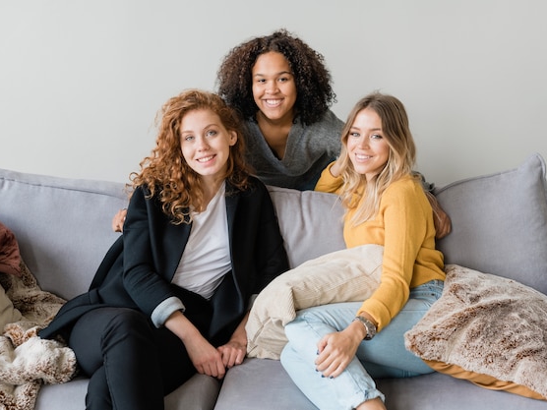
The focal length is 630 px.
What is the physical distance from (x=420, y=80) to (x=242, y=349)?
132 centimetres

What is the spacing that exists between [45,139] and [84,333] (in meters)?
1.09

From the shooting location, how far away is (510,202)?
188 cm

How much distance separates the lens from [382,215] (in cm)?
175

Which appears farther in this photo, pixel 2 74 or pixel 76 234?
pixel 2 74

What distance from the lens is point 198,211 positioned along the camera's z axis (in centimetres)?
187

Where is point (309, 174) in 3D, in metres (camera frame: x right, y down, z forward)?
(0.13, -0.11, 2.28)

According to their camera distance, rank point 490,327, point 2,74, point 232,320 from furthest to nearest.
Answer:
point 2,74
point 232,320
point 490,327

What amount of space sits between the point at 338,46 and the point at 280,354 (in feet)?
4.17

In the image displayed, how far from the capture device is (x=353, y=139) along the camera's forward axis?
5.98 ft

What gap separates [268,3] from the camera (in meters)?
2.41

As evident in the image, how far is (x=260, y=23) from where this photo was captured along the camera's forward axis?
242 cm

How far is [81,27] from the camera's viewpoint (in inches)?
93.8

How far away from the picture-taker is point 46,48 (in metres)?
2.39

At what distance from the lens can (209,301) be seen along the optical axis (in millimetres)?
1866

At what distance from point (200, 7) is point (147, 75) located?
33cm

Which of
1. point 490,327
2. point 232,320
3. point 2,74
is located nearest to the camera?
point 490,327

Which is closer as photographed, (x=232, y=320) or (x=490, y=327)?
(x=490, y=327)

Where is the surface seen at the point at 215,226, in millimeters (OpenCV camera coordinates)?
(-172, 65, 1889)

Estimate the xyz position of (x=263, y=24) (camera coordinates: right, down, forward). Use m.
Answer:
(-0.04, -0.69, 2.42)

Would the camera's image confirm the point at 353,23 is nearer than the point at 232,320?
No

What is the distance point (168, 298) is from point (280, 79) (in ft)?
2.77

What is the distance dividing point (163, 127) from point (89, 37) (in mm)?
782
